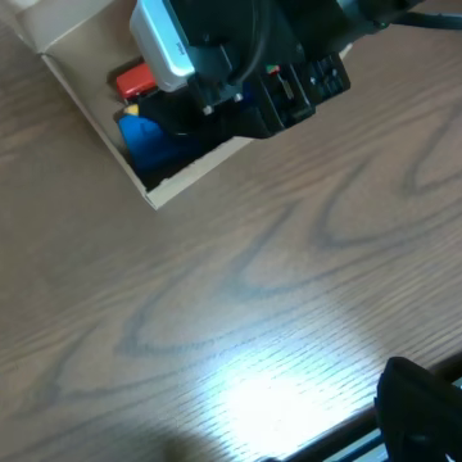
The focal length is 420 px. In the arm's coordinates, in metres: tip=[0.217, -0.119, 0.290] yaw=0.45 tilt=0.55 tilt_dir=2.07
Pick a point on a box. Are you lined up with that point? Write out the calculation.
Box: pixel (73, 31)
Where the gripper would land: (187, 296)
Error right in the picture ≈ -0.117 m
Error up in the picture ≈ 0.262 m
Picture right, in the arm's axes = (cos(yaw), sin(yaw)) = (cos(0.45), sin(0.45)) = (0.900, 0.435)
Picture up, in the arm's axes = (-sin(yaw), cos(yaw)) = (-0.435, 0.900)
Move = error right × picture right + error up × picture up = -0.117 × (0.900, 0.435) + 0.262 × (-0.435, 0.900) = (-0.219, 0.185) m
Target = tip + move = (0.217, -0.119) + (-0.219, 0.185) = (-0.002, 0.066) m
Length of the move = √((-0.219)² + 0.185²) = 0.287 m
Lined up (within 0.02 m)? 0.287 ≥ 0.02, so no
